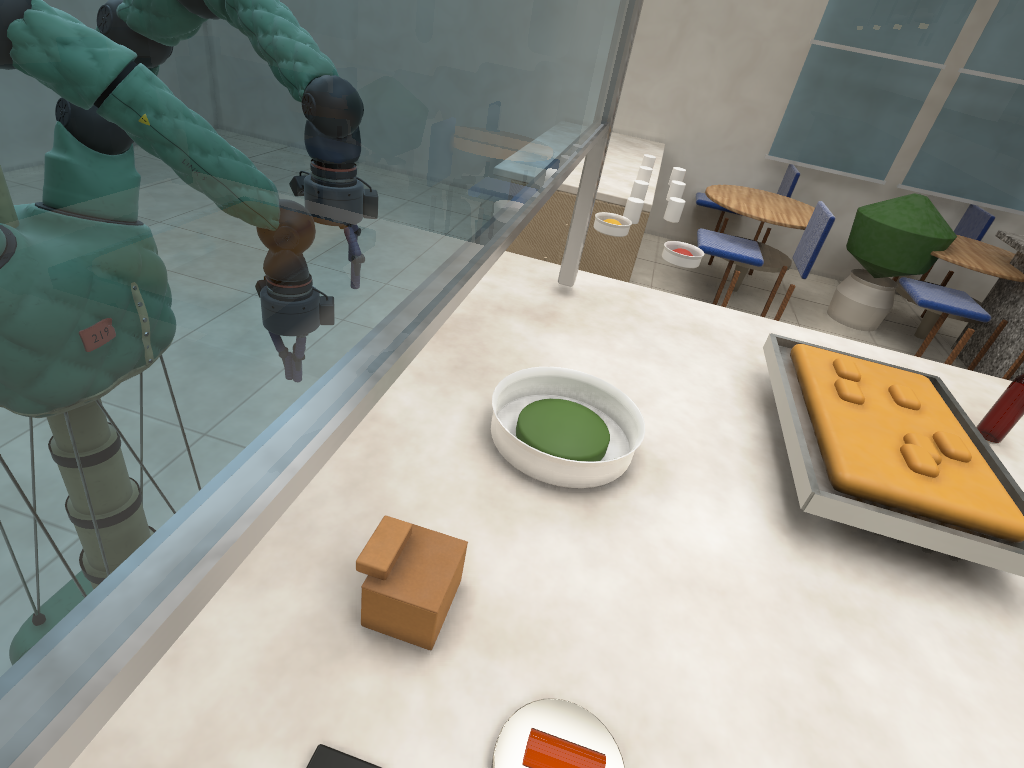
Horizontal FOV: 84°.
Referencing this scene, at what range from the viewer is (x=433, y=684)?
2.738 feet

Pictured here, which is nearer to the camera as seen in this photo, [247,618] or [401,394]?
[247,618]

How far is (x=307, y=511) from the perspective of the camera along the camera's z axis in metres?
1.058

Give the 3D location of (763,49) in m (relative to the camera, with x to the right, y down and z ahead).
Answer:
(2.140, -2.846, 4.846)

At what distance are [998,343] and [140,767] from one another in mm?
5253

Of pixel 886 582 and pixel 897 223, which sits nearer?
pixel 886 582

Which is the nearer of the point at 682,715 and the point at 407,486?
the point at 682,715

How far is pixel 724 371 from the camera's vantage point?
1.767 meters

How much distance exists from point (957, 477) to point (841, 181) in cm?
493.2

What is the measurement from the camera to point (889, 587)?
1.138 meters

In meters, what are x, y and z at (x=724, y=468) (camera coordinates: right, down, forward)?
(0.510, 0.203, 1.367)

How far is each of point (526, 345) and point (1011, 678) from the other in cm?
126.1

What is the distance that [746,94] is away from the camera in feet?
16.539

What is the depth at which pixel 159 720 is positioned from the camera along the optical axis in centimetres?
74.0

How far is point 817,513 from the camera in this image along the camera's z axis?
3.743 ft

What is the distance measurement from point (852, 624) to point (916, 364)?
4.565 feet

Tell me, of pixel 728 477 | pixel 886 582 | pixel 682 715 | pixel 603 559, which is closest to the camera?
pixel 682 715

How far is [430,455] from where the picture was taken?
123.7cm

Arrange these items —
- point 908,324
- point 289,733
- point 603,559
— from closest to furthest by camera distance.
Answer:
1. point 289,733
2. point 603,559
3. point 908,324

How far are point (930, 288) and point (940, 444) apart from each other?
12.101 feet

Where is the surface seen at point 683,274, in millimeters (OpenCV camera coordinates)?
(1523, -973, 5059)

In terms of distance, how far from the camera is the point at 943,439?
1291 mm

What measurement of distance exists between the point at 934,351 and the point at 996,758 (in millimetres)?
4581
